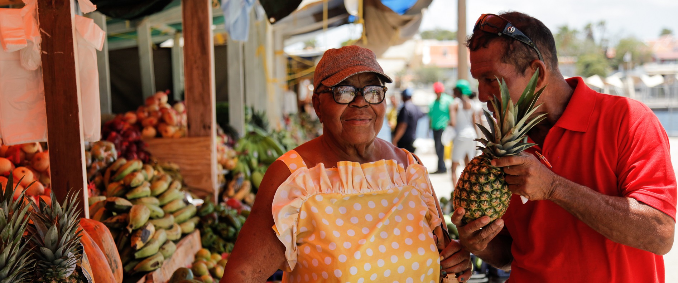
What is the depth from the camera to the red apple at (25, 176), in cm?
299.6
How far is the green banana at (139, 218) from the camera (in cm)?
348.6
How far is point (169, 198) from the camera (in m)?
4.309
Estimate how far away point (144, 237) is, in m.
3.410
